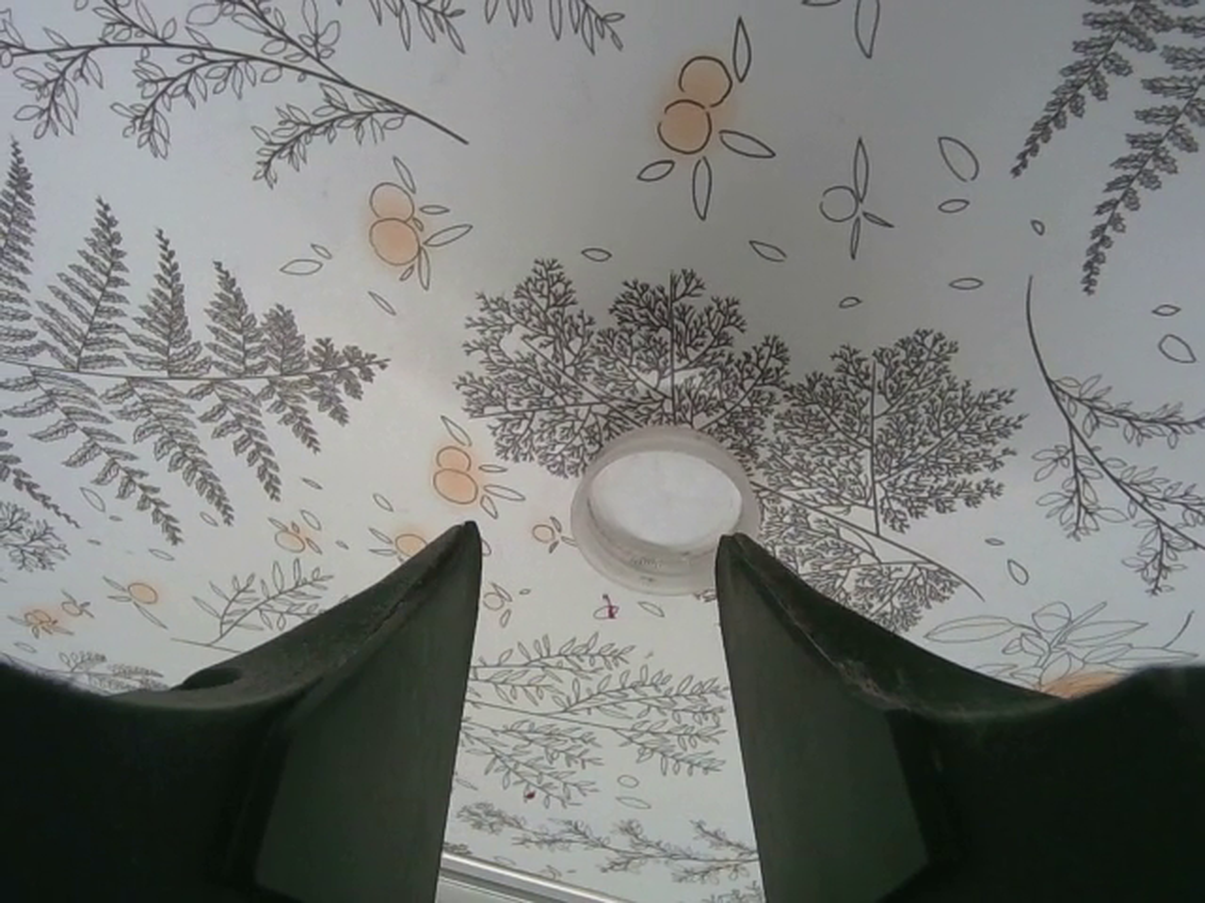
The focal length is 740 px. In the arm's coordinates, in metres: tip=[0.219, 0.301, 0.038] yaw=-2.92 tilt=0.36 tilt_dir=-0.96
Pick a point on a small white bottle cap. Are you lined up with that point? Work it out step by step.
Small white bottle cap: at (659, 497)
Going straight down, the gripper lands at: (615, 471)
Error right in the image ≈ 0.010 m
Error up in the image ≈ -0.006 m
Image right, in the arm's axes = (cos(yaw), sin(yaw)) = (cos(-2.92), sin(-2.92)) = (-0.976, -0.220)
Image up, in the arm's axes = (-sin(yaw), cos(yaw)) = (0.220, -0.976)
Move = error right * image right + error up * image up = 0.010 * (-0.976, -0.220) + (-0.006) * (0.220, -0.976) = (-0.011, 0.004) m
Goal = tip + move = (0.219, 0.301) + (-0.011, 0.004) = (0.208, 0.305) m
Distance to move = sqrt((-0.011)^2 + 0.004^2) = 0.012 m
Lined up (within 0.02 m)? 0.012 < 0.02, so yes
